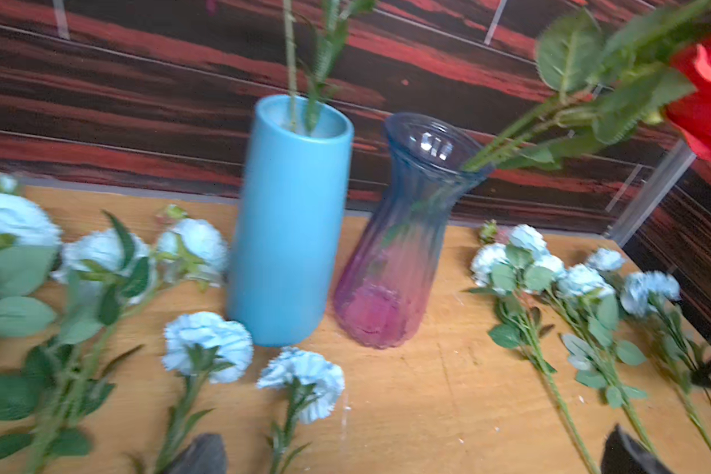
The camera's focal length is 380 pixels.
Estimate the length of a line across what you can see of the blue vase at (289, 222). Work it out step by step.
Real span ≈ 8.2 cm
Edges: (238, 214), (339, 231)
Apparent span = √((339 − 238)² + (231 − 214)²) = 102 px
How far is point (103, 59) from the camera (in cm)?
39.5
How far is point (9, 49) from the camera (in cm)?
36.8
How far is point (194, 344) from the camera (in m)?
0.314
